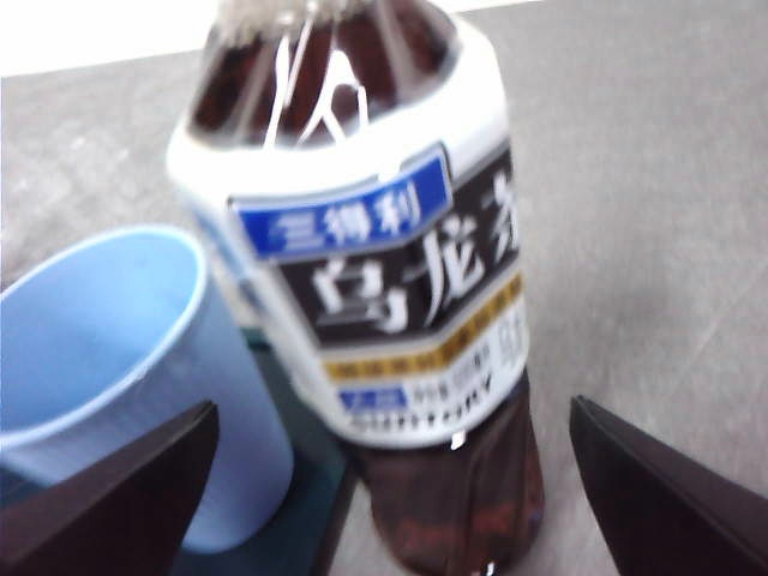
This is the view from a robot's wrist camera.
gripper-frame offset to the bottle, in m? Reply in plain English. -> The bottle is 0.009 meters left, 0.061 meters up and 0.026 meters back.
